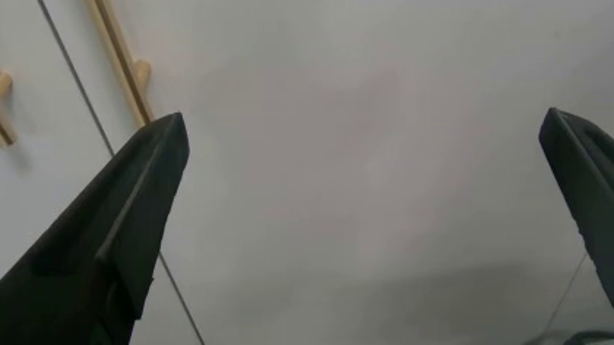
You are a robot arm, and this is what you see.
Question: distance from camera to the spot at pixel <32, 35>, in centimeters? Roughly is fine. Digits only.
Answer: 29

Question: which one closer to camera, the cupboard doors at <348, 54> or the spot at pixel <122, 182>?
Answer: spot at pixel <122, 182>

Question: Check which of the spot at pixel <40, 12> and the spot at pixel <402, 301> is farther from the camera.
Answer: spot at pixel <402, 301>

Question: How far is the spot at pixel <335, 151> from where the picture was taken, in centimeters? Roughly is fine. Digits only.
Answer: 36

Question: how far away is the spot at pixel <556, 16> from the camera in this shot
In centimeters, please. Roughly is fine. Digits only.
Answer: 29

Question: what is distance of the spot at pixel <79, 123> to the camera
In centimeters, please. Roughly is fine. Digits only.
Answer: 34

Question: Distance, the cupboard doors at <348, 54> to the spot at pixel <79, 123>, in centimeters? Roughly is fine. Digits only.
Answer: 19

